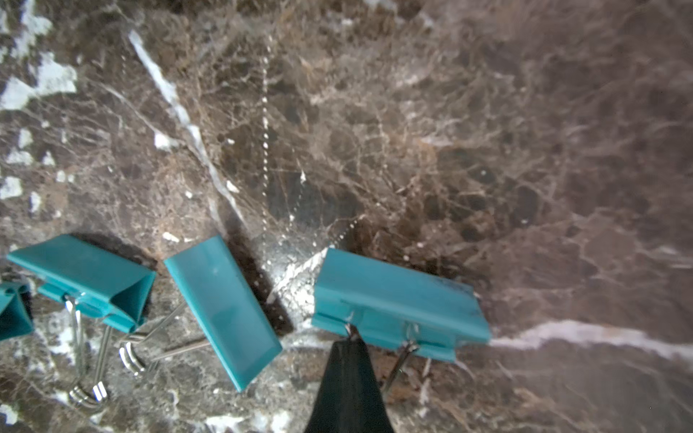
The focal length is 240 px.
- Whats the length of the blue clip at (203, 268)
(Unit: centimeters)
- 5.0 cm
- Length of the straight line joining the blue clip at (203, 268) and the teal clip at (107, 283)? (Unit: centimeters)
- 4.8 cm
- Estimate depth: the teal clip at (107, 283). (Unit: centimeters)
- 10.1 cm
